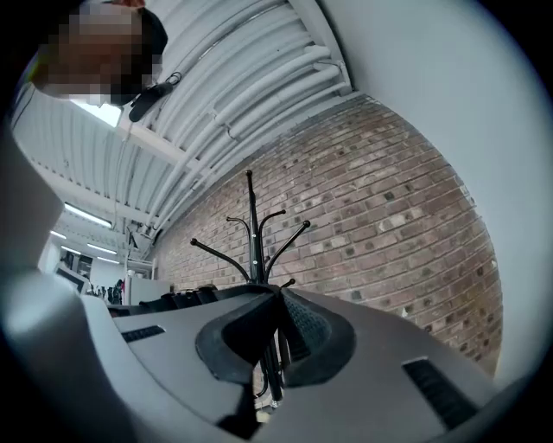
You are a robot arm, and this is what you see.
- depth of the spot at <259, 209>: 86.9 centimetres
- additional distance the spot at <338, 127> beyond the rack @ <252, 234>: 29.2 centimetres
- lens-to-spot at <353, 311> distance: 6.1 centimetres
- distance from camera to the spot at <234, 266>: 83.4 centimetres
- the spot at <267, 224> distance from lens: 79.2 centimetres
